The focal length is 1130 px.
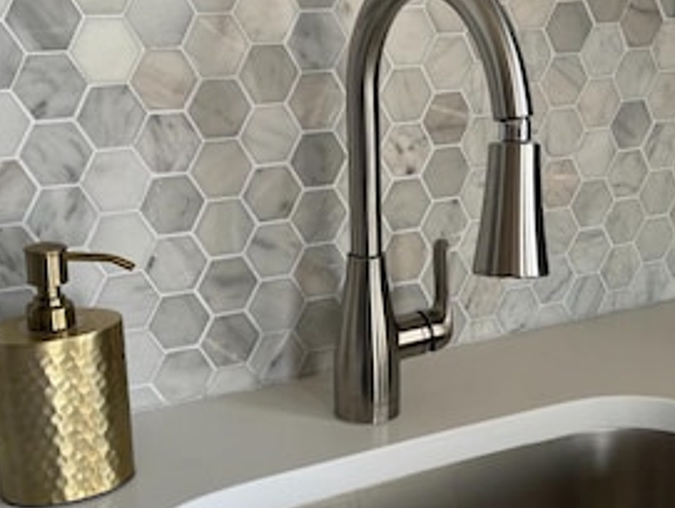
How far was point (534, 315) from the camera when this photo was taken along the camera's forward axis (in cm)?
127

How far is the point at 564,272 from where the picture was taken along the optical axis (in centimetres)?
127

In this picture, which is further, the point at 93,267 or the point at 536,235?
the point at 93,267

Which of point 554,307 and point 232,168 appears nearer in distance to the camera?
point 232,168

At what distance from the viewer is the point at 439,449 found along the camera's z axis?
103 centimetres

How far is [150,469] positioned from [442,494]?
264 mm

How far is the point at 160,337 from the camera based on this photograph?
1073mm

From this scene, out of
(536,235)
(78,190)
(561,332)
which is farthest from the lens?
(561,332)

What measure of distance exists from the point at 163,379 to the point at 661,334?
0.56 metres

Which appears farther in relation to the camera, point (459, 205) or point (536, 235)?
point (459, 205)

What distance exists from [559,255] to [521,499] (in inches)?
12.3

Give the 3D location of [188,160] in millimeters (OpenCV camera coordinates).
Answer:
(-134, -84, 1040)

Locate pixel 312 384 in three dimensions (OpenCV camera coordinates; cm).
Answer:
(-2, 13, 113)

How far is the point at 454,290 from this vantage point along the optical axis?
1209 mm

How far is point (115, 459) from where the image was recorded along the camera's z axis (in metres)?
0.93

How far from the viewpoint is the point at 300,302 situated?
3.69 feet

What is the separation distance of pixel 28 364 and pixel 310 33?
400 millimetres

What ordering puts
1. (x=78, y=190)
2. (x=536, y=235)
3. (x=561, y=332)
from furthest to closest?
(x=561, y=332), (x=78, y=190), (x=536, y=235)

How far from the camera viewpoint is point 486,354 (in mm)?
1210

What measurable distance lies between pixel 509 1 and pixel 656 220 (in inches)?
13.3

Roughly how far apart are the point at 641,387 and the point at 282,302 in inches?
14.5

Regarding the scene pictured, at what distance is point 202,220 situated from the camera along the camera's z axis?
3.48ft

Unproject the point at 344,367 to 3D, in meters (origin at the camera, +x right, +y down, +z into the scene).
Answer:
(0.01, 0.10, 1.04)
